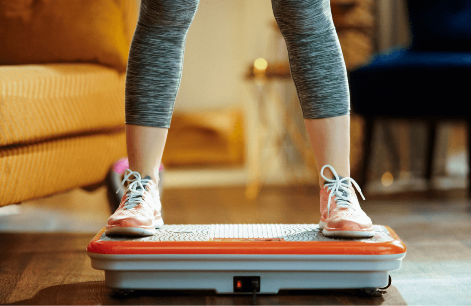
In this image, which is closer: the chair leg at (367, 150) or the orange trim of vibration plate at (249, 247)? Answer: The orange trim of vibration plate.
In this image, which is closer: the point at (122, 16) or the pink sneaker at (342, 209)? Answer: The pink sneaker at (342, 209).
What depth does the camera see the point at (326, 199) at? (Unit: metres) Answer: ~1.27 m.
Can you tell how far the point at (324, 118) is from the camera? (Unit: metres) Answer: ~1.27 m.
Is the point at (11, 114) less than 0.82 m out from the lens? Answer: No.
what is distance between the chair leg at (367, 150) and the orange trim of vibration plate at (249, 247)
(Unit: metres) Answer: ~1.25 m.
